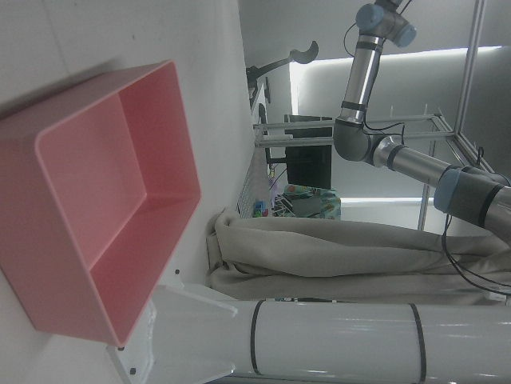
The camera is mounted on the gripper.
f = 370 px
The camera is 309 mm above the tabletop.
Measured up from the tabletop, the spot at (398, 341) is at 421 mm.
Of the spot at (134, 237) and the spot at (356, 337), the spot at (356, 337) is higher.
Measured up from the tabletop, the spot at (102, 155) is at 0 mm.
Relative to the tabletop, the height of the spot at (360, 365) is 362 mm.
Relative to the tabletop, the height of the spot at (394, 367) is 413 mm.
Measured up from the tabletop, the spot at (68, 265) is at 86 mm.
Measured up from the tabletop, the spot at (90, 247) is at 0 mm.
